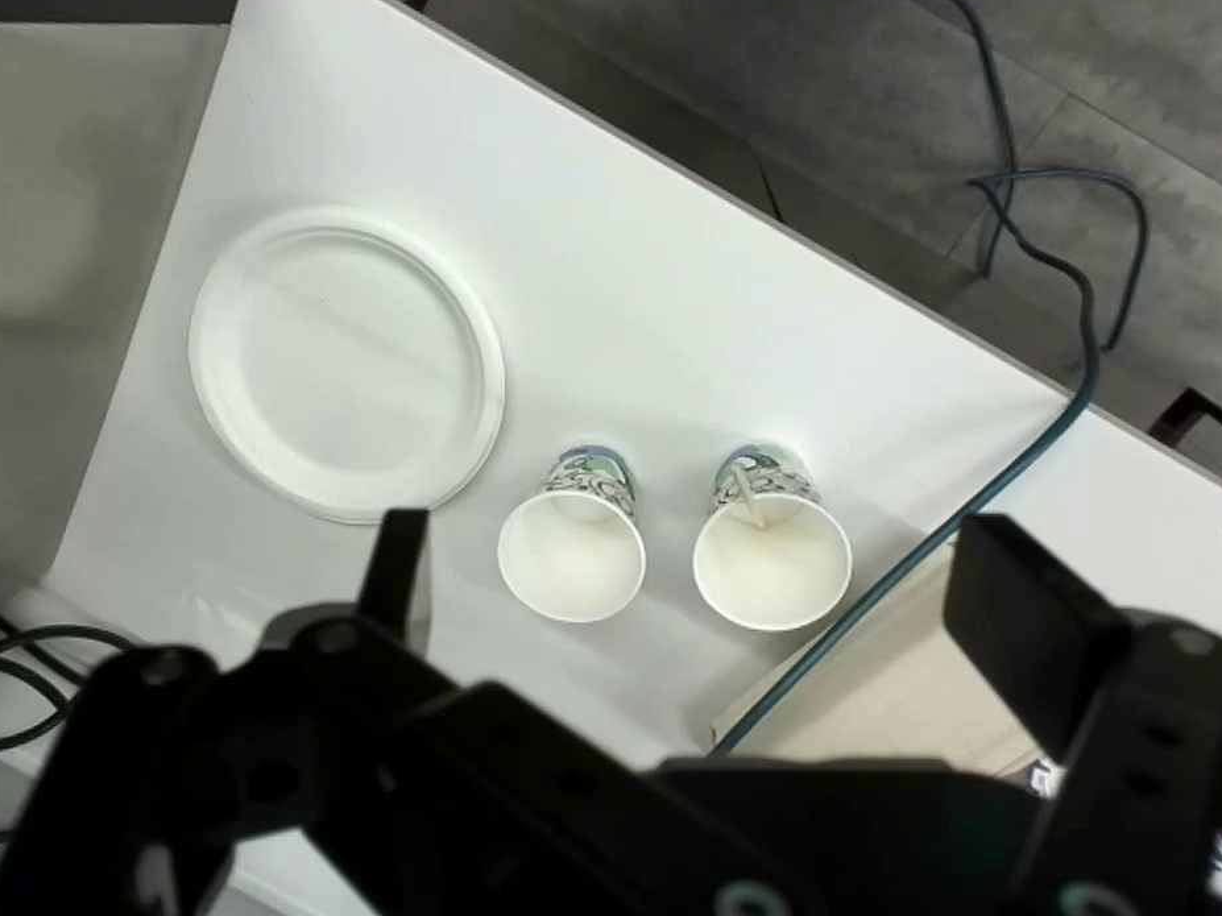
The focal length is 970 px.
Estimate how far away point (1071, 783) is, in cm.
8.5
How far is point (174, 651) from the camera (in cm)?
11.0
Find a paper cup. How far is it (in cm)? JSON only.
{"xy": [571, 548], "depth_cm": 63.1}
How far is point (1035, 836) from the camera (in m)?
0.08
